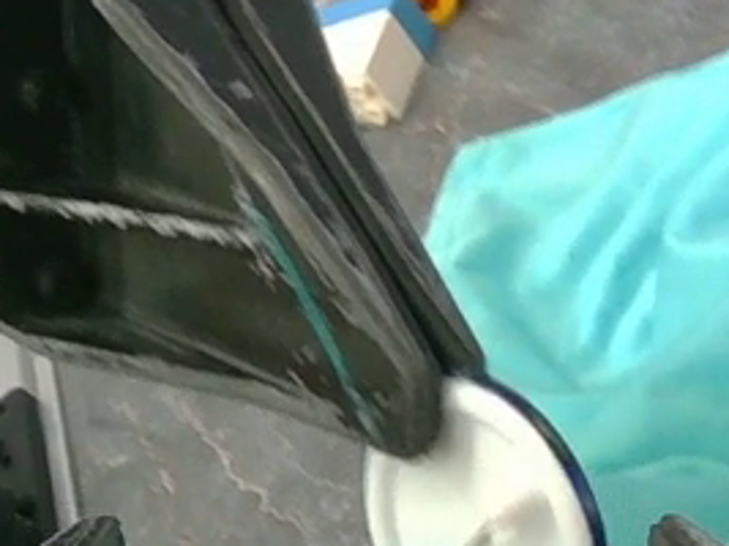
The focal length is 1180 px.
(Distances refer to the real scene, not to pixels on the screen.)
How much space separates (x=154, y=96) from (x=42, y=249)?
33 millimetres

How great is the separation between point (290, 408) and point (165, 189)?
0.126 ft

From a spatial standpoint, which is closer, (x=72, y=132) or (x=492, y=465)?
(x=492, y=465)

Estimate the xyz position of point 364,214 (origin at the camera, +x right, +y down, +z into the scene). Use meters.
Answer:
(0.000, -0.007, 0.161)

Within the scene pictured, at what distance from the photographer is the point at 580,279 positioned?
1.286 ft

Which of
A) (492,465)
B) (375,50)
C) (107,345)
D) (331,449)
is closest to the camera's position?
(492,465)

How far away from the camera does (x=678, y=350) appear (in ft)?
1.070

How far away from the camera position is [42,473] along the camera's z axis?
52.4 cm

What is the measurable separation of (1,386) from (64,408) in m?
0.059

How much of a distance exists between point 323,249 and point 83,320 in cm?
5.5

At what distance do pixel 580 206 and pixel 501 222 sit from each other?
0.033 meters

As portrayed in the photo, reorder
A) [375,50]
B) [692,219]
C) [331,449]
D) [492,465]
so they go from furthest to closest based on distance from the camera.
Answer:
[375,50] > [331,449] > [692,219] > [492,465]

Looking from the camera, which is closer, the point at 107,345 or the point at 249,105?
the point at 249,105

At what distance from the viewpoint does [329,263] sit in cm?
15.4

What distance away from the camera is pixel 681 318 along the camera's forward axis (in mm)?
339

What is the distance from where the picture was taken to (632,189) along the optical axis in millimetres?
394

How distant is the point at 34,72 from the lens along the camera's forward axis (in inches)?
7.21

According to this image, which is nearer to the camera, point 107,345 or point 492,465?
point 492,465

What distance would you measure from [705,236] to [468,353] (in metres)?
0.216

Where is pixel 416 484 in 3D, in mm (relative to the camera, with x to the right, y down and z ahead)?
(7, 28, 156)

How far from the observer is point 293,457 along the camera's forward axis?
1.455ft

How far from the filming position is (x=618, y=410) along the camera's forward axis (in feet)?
1.055

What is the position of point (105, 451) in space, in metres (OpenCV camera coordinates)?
(-0.114, 0.079, 0.517)
